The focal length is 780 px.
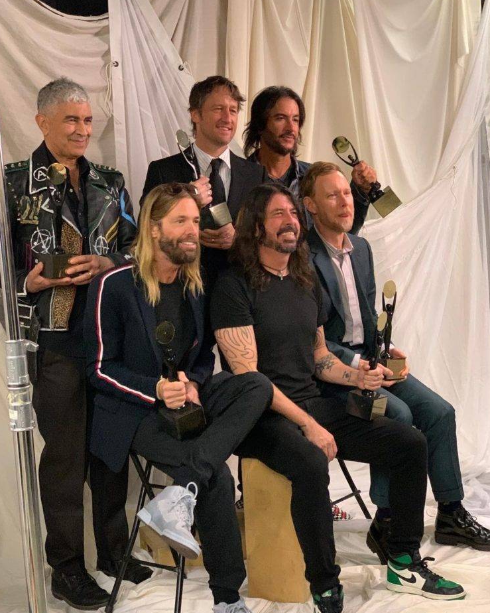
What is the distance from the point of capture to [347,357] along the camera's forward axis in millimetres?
2769

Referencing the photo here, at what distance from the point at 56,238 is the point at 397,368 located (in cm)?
123

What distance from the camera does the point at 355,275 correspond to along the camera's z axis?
9.57 ft

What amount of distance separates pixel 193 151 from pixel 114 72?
543mm

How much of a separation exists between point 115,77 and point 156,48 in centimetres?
23

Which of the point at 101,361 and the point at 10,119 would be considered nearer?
the point at 101,361

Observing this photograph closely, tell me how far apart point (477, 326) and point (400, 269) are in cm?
51

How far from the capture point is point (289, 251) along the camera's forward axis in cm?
261

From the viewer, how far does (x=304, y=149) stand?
377 cm

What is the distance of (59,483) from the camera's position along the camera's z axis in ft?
8.20

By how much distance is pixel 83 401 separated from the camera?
2557mm

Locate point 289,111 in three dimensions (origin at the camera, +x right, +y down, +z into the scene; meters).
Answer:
(0.17, -0.76, 3.04)

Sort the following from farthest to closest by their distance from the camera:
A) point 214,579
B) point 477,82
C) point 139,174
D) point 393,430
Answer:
point 477,82, point 139,174, point 393,430, point 214,579

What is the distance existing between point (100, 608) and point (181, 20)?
93.3 inches

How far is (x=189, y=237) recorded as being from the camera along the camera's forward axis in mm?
2434

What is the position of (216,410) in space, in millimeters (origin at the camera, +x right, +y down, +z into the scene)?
(-87, 320, 2397)

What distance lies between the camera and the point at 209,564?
7.09 ft

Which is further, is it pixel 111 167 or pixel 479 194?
pixel 479 194

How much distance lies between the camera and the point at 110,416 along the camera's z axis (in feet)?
7.76

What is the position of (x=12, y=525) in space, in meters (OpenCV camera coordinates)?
(-0.79, 0.75, 2.67)

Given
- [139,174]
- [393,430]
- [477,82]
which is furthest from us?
[477,82]

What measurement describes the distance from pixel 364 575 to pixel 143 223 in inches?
53.2

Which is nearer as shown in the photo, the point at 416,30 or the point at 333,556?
the point at 333,556
